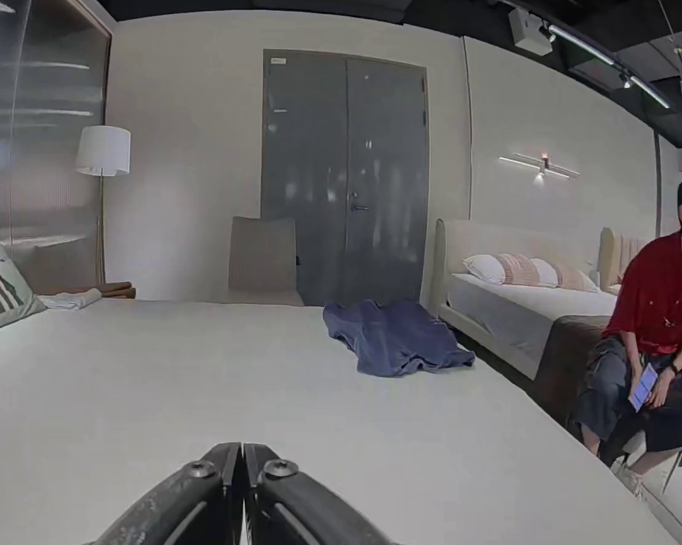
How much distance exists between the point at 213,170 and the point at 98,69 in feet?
4.635

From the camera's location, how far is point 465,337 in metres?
2.541

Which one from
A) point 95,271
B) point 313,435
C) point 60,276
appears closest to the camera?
point 313,435

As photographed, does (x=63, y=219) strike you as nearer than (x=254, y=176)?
Yes

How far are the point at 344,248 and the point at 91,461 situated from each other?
2.685 m

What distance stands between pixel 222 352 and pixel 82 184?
2279mm

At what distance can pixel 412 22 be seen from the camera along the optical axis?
2810 millimetres

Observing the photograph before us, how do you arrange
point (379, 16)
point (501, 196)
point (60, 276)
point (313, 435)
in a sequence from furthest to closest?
point (501, 196), point (379, 16), point (60, 276), point (313, 435)

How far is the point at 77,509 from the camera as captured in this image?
0.812 feet

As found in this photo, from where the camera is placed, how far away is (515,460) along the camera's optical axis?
474 mm

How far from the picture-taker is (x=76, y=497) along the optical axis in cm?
26.3

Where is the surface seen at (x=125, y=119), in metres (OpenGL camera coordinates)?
(-1.714, 1.357, -2.373)

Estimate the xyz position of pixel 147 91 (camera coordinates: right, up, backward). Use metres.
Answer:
(-1.517, 1.597, -2.391)

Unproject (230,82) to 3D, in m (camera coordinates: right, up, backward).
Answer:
(-0.815, 1.609, -2.547)

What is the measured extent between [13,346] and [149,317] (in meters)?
0.449

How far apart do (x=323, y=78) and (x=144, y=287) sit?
2.335 m

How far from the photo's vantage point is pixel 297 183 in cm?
278.6

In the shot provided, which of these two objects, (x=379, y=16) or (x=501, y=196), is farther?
(x=501, y=196)

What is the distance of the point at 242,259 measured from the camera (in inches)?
73.47

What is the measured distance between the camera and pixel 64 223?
1.857 metres

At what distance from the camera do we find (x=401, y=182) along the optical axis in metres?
2.978

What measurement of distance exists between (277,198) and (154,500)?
9.252ft

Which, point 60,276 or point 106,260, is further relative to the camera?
point 106,260
